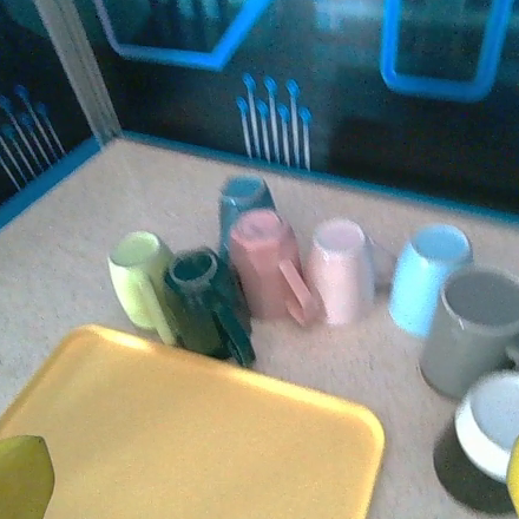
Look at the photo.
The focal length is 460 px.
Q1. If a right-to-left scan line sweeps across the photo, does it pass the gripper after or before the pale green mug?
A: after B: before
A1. B

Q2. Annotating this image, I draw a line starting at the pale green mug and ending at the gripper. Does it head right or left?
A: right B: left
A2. A

